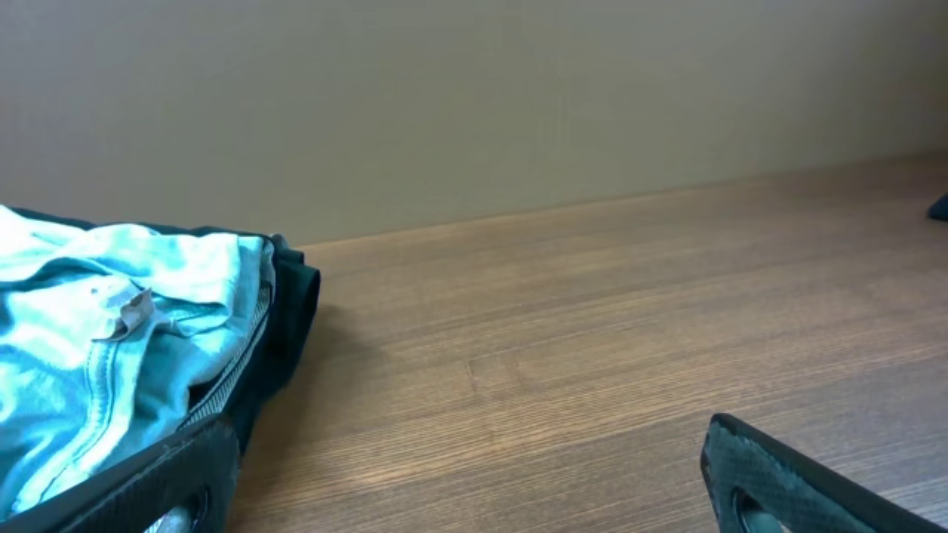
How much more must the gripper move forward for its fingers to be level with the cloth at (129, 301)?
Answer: 4.7 in
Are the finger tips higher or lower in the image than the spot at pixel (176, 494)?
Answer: Higher
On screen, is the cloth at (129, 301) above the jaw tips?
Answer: Yes
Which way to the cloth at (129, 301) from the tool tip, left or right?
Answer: Left
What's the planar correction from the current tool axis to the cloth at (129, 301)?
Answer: Left by 6.3 in, down by 1.5 in
